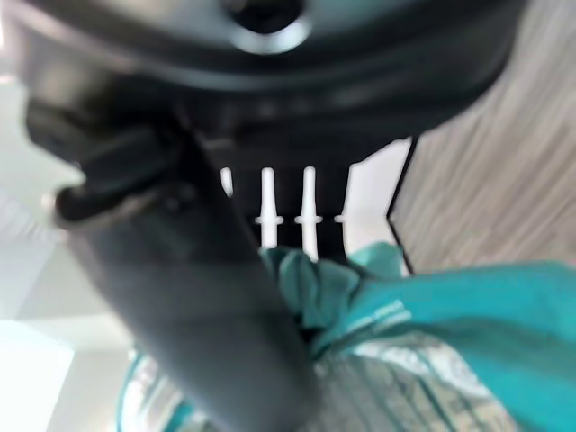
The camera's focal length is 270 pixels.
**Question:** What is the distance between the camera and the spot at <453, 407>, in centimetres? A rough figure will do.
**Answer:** 8cm

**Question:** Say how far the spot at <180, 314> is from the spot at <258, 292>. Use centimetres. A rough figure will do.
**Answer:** 2cm

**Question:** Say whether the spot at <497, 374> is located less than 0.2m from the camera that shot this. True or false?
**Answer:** true

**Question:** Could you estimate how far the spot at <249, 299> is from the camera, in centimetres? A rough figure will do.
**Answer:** 7cm

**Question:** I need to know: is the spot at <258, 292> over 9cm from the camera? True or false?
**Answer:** false

